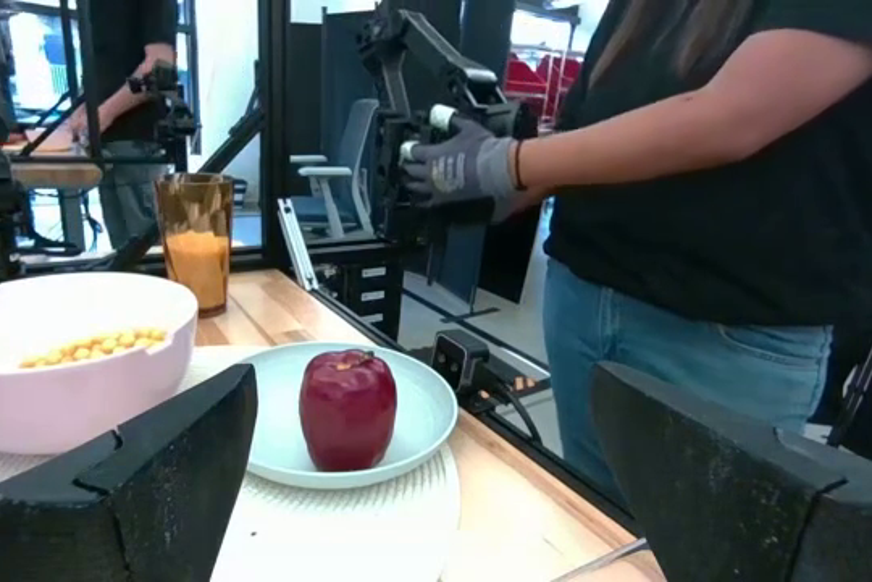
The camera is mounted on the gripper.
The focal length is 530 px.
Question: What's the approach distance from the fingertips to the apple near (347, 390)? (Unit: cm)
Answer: 18.9 centimeters forward.

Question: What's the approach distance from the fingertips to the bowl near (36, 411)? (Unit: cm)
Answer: 17.2 centimeters forward.

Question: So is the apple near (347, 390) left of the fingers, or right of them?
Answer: Left.

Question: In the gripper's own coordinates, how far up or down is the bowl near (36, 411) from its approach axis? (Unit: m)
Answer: You'd move 0.116 meters down.

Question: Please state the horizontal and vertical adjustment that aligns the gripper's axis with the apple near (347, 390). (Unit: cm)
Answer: It's 2.8 centimeters left and 11.0 centimeters down.

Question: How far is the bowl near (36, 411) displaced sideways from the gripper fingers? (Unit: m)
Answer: Best guess: 0.215 meters left.

